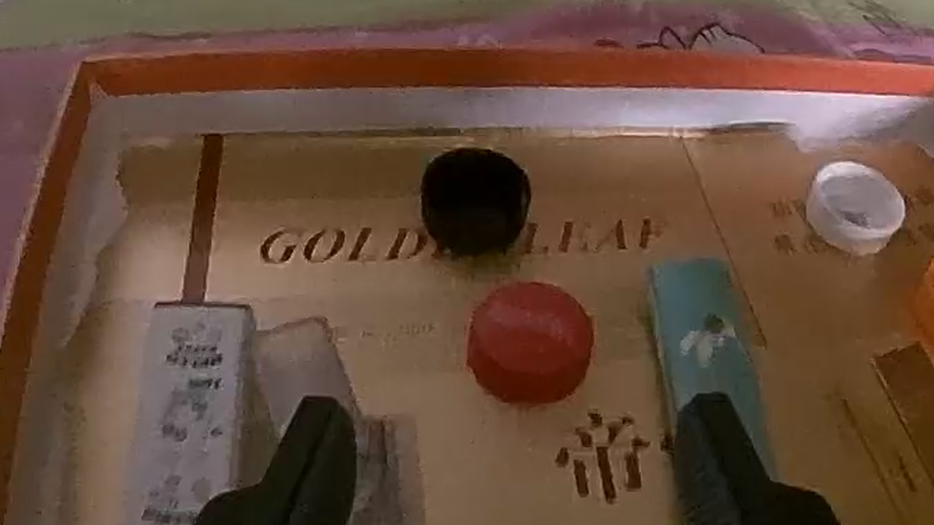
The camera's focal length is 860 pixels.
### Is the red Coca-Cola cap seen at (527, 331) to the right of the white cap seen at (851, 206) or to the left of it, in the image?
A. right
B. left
B.

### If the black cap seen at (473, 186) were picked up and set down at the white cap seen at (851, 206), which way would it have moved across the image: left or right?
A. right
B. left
A.

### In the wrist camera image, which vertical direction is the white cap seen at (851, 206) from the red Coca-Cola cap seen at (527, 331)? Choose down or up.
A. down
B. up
B.

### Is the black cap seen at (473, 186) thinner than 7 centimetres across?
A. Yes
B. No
A.

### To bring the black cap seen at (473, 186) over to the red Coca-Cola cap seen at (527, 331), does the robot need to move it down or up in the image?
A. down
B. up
A.

